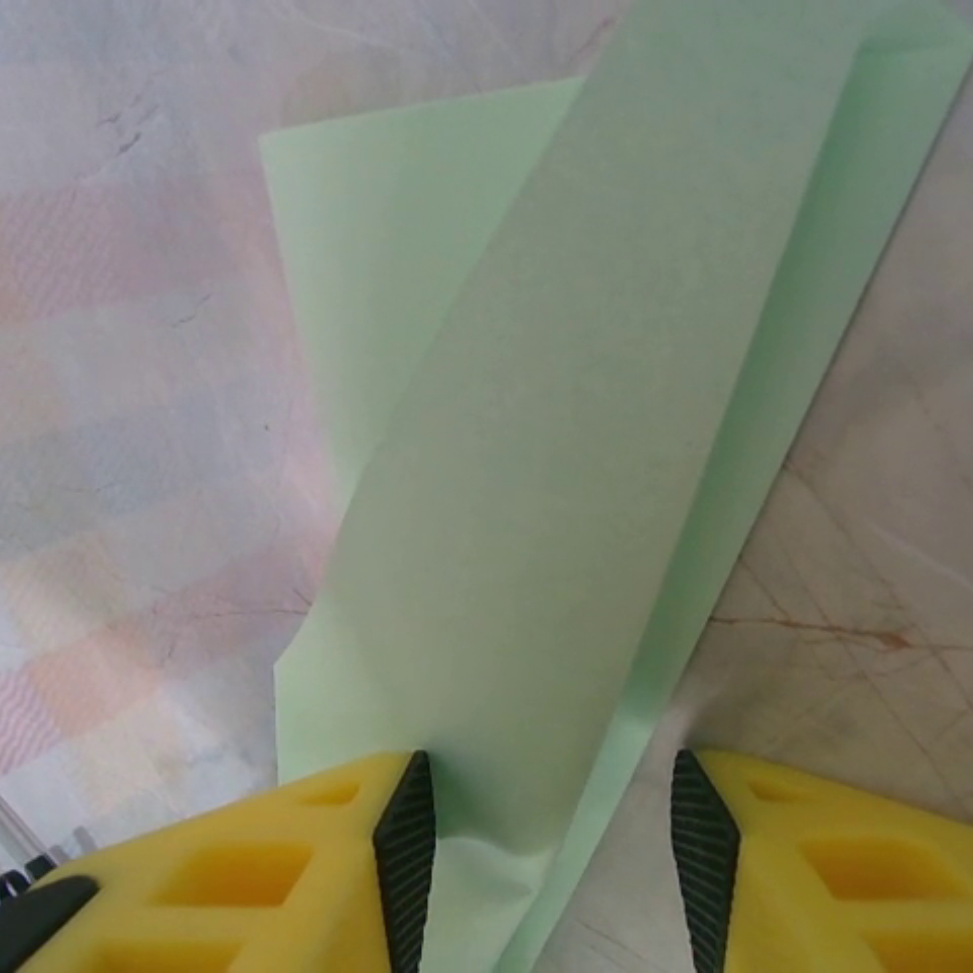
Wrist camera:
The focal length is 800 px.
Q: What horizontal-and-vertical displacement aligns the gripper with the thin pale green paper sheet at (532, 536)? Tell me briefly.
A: Translate 0.002 metres to the left and 0.032 metres up.
